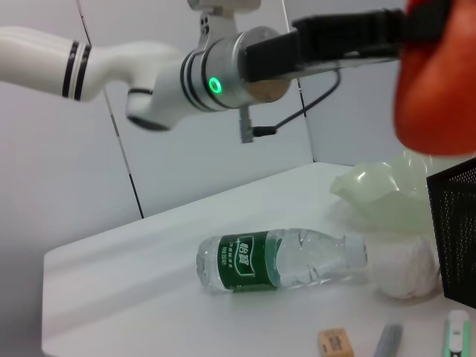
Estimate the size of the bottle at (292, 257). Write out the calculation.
True size ≈ 17.6 cm
Endpoints: (196, 263), (366, 254)
Size in pixels = √((366 - 196)² + (263 - 254)²) = 170 px
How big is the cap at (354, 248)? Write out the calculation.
True size ≈ 2.9 cm
Endpoints: (354, 237), (356, 267)
Size in pixels = √((356 - 354)² + (267 - 237)²) = 30 px
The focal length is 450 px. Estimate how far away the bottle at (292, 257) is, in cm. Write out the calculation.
Distance = focal length × true size / size in pixels = 450 × 17.6 / 170 = 46.6 cm
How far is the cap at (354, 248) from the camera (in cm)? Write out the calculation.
Distance = focal length × true size / size in pixels = 450 × 2.9 / 30 = 43.5 cm
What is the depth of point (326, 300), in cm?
43.4
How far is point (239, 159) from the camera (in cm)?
97.9
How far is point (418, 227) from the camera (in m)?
0.53
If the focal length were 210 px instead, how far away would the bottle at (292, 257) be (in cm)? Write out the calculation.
Distance = focal length × true size / size in pixels = 210 × 17.6 / 170 = 21.7 cm
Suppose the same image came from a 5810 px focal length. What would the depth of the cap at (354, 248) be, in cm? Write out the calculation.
Distance = focal length × true size / size in pixels = 5810 × 2.9 / 30 = 561.6 cm
